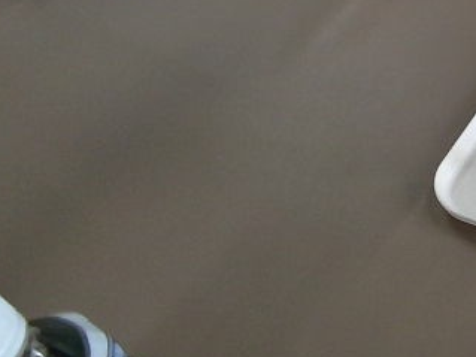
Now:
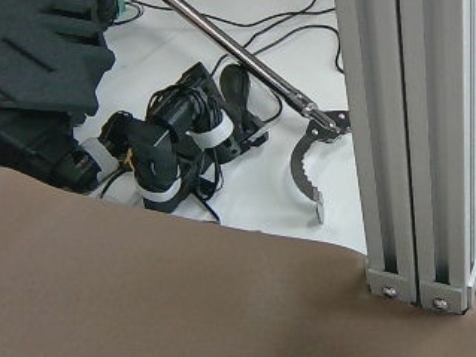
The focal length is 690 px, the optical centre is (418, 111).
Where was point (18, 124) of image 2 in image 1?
out of view
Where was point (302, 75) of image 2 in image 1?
out of view
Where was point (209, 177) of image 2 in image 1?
out of view
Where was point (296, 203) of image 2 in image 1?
out of view
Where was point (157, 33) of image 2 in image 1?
out of view
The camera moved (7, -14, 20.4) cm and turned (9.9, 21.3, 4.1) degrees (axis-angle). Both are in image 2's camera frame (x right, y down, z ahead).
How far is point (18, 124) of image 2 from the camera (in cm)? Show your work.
In image 1: out of view, so can't triangulate
Depth by eye ≈ 62.6 cm
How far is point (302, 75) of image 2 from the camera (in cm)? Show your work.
In image 1: out of view, so can't triangulate
Depth by eye ≈ 83.8 cm
